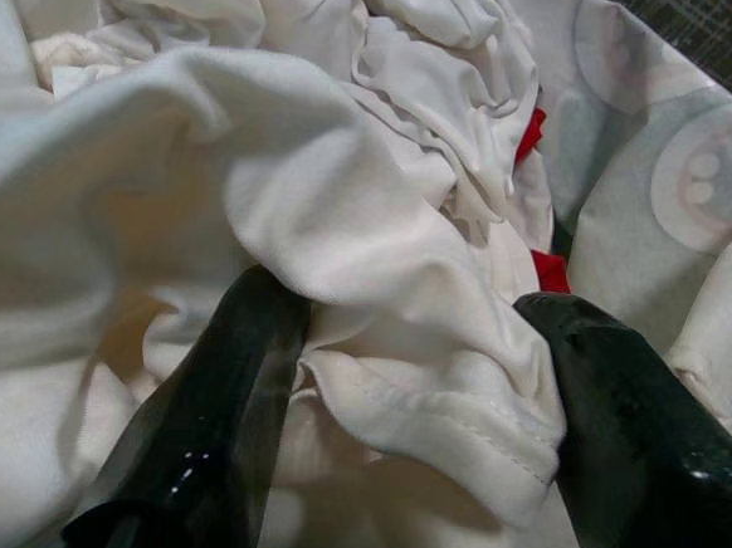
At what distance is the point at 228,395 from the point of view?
0.063 metres

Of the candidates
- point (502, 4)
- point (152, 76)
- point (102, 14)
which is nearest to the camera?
point (152, 76)

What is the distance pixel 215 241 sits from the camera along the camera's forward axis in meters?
0.089

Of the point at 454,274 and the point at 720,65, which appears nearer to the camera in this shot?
the point at 454,274

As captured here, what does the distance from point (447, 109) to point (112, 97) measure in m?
0.202

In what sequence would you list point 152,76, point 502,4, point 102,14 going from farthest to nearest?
point 502,4
point 102,14
point 152,76

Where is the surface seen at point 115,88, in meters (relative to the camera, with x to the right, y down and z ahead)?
(-0.032, -0.024, 0.064)

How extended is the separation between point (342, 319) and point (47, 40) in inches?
6.16

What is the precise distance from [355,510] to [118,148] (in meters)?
0.074

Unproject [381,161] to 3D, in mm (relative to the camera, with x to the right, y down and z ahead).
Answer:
(3, -19, 84)

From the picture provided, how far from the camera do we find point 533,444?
0.070 metres

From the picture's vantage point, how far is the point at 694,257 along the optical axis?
273 mm

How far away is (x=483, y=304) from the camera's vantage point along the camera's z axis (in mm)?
79

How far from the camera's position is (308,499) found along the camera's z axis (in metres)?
0.095

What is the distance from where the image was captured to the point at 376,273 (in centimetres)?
8.1

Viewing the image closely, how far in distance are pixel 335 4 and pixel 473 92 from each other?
0.262 ft

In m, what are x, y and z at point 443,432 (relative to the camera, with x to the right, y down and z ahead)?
(0.011, 0.022, 0.072)

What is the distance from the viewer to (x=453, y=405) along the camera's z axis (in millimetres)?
72

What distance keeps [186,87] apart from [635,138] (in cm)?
31.7

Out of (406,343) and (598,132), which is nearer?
(406,343)

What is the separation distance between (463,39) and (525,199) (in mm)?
118

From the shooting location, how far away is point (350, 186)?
0.081 meters

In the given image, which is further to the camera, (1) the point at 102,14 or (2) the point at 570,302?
(1) the point at 102,14
